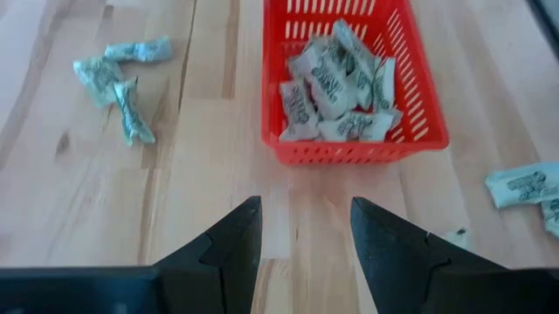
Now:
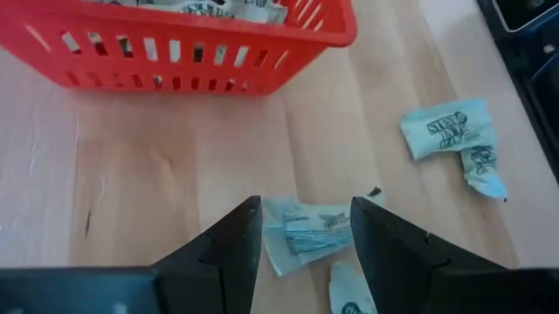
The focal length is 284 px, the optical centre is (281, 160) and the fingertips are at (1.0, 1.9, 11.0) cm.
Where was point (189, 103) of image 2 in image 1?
[341, 169]
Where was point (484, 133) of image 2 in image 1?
out of view
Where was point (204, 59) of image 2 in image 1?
[353, 152]
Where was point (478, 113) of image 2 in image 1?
[555, 174]
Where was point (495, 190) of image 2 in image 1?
out of view
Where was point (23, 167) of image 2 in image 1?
[267, 203]
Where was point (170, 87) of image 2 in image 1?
[335, 162]
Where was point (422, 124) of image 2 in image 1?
[503, 182]
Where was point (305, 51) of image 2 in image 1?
[414, 148]
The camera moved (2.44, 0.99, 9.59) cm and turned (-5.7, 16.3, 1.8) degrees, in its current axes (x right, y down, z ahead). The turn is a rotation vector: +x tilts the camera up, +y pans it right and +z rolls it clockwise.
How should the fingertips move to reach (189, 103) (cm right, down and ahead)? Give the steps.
Match in image 1: (341, 169)
Lens distortion: small
Without the rotation = (341, 169) rotated by (5.7, -16.3, -1.8) degrees = (259, 140)
Disparity in x = 259 - 189 = 70 px
Pixels from centre = 259 - 281 = -22 px
Depth = (focal length * move right - pixels from centre * move ahead) / disparity = (284 * 2.44 - (-22) * 9.59) / 70 = (692.96 - (-210.98)) / 70 = 903.94 / 70 = 12.9 cm
Right of the camera = (x - centre x) * depth / focal length = (189 - 281) * 12.9 / 284 = -4.2 cm
Down from the camera = (y - centre y) * depth / focal length = (103 - 160) * 12.9 / 284 = -2.6 cm
From the fingertips = (right, down, depth) - fingertips = (-4.2, -2.6, 12.9) - (1.0, 1.9, 11.0) = (-5.2, -4.5, 1.9) cm
Between the fingers? no
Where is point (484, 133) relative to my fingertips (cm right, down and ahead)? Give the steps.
Match in image 1: out of view, so can't triangulate
Estimated depth ~ 16.7 cm
Right of the camera ~ 12.1 cm
Down from the camera ~ -1.6 cm
From the fingertips = (right, down, depth) - fingertips = (12.1, -1.6, 16.7) - (1.0, 1.9, 11.0) = (11.1, -3.5, 5.7) cm
Between the fingers? no
